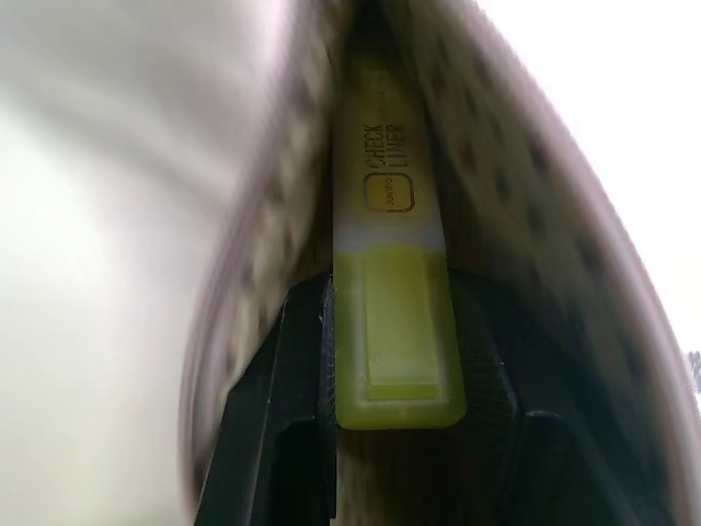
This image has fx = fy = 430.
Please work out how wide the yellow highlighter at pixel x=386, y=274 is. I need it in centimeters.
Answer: 2 centimeters
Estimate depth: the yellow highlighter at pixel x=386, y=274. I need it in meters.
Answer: 0.08 meters
